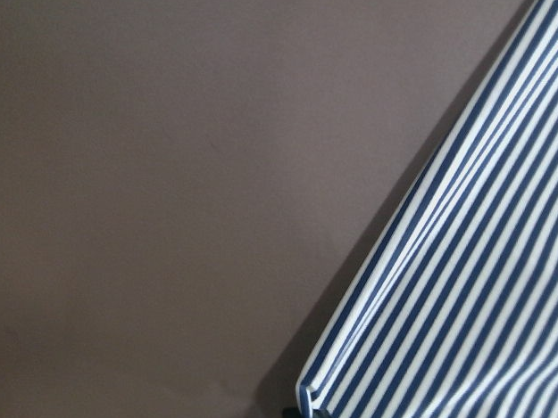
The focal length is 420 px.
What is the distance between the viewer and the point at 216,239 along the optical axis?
166mm

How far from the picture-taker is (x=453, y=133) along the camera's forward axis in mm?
170

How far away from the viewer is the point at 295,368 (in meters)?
0.16

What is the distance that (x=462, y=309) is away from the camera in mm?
166

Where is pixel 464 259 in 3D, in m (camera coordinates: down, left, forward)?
(0.021, -0.075, 0.168)

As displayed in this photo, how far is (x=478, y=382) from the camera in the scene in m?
0.16

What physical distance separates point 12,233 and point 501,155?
200mm

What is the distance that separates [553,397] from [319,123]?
0.14m

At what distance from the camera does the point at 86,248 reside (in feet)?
0.54

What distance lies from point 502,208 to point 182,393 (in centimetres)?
14.8

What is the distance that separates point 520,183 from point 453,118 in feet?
0.12

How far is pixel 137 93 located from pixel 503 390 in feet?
0.62

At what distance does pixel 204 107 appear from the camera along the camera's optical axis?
0.17 m

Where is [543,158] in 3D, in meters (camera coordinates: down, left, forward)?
(-0.021, -0.109, 0.171)

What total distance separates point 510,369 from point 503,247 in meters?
0.05

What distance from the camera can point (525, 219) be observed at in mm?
169

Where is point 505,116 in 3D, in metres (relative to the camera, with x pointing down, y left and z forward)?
(-0.038, -0.093, 0.171)

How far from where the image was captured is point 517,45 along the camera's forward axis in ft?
0.57
